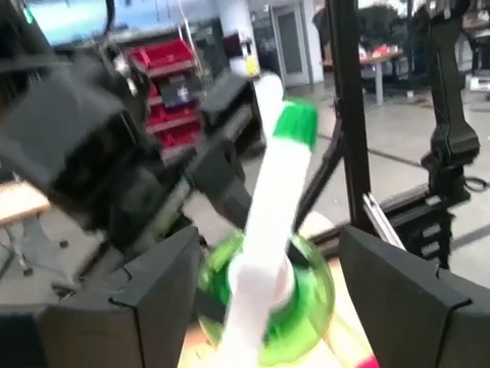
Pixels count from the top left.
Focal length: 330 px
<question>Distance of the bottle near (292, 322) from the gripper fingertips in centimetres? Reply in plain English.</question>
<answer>The gap from the gripper tips to the bottle near (292, 322) is around 7.4 centimetres.</answer>
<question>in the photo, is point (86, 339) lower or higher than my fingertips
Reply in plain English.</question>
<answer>In the photo, point (86, 339) appears lower than the fingertips.</answer>
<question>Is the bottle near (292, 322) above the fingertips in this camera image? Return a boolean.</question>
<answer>False.</answer>
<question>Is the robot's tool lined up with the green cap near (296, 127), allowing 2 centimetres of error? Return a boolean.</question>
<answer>False</answer>
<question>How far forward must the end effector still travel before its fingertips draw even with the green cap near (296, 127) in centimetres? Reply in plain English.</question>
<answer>Only counting the approach direction, the green cap near (296, 127) is forward of the fingertip plane by 1.1 centimetres.</answer>
